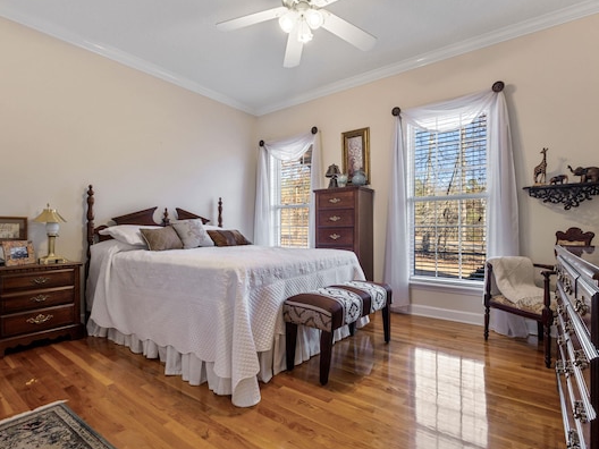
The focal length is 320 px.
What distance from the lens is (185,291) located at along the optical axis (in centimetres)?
218

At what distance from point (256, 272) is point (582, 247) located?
1845 mm

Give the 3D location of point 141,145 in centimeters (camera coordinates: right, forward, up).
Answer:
(-188, 379, 93)

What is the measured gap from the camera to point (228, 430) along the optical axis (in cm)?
157

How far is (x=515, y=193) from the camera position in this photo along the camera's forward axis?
9.86 feet

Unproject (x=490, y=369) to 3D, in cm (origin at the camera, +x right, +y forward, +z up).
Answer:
(135, 224, -102)

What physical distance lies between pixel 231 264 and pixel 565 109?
3187mm

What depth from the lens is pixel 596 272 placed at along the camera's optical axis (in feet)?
2.61

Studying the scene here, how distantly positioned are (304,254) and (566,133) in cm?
257

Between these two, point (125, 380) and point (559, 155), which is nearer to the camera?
point (125, 380)

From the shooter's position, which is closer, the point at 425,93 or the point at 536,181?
the point at 536,181

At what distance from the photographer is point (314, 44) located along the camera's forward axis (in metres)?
3.39

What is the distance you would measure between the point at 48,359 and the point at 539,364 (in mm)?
3654

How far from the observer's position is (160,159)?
3.97m

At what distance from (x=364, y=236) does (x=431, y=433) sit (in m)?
2.41

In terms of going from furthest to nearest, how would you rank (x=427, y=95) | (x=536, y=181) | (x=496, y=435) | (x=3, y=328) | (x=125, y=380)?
1. (x=427, y=95)
2. (x=536, y=181)
3. (x=3, y=328)
4. (x=125, y=380)
5. (x=496, y=435)

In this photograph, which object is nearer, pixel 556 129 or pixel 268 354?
pixel 268 354

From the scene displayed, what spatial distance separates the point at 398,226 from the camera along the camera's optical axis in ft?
12.1

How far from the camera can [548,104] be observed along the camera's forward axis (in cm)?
293

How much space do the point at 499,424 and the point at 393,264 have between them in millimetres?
2149

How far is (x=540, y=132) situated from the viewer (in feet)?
9.73

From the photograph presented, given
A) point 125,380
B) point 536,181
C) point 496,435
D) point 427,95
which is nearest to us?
point 496,435

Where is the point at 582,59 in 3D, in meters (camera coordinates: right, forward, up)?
(2.46, 2.79, 1.43)
